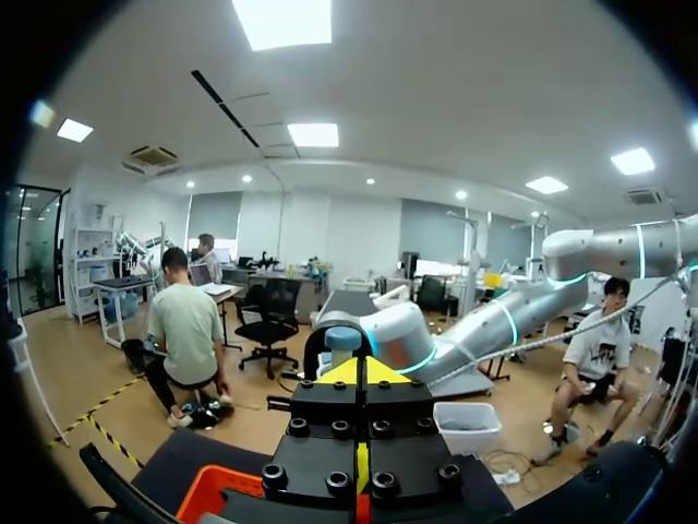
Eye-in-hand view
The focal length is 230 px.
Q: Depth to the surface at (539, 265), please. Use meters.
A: 3.890 meters
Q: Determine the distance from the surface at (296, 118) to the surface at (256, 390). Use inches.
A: 107.3 inches
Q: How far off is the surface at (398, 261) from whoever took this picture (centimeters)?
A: 513.0 centimeters
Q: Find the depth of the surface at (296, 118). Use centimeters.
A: 206.4 centimeters
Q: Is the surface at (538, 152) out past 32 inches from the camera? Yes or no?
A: Yes
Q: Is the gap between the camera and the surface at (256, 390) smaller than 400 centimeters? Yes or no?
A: Yes
